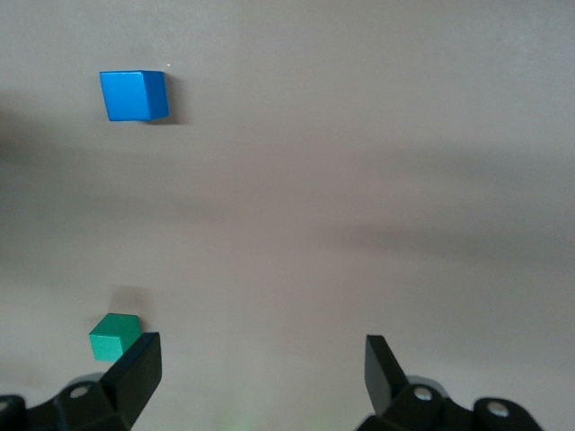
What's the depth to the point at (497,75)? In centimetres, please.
36.9cm.
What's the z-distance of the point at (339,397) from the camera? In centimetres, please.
56.3cm.
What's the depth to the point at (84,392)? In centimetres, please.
10.5cm.
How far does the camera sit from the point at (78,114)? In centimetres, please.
42.2cm.
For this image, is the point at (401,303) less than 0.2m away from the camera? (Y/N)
N.
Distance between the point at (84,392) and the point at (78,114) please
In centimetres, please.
41.4cm.
